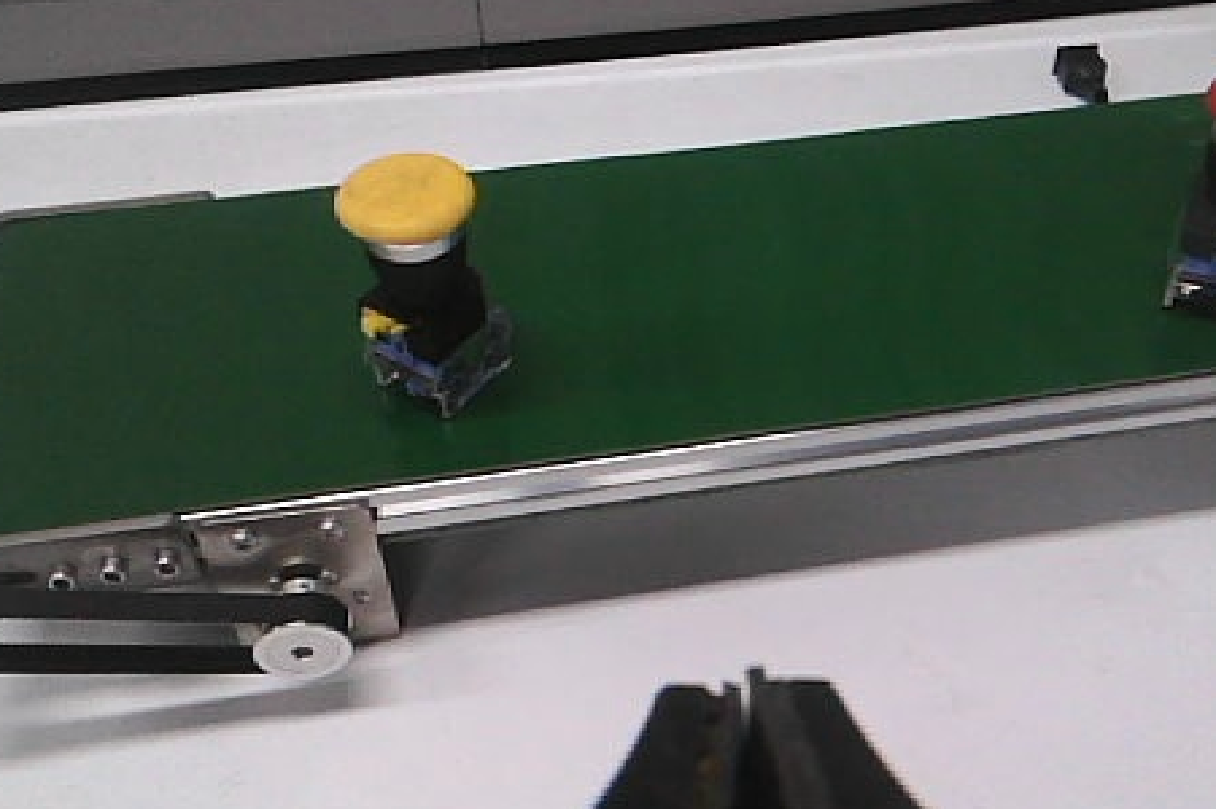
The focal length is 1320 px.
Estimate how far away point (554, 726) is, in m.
0.414
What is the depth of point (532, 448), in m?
0.399
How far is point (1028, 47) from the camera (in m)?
0.675
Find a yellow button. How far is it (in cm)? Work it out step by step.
Location: (403, 200)
Edge pixels: (335, 199), (473, 199)
Size in the image = 473 - 335 = 138 px
Actual size ≈ 3.8 cm
Depth = focal length * actual size / size in the image = 1320 * 3.8 / 138 = 36.3 cm
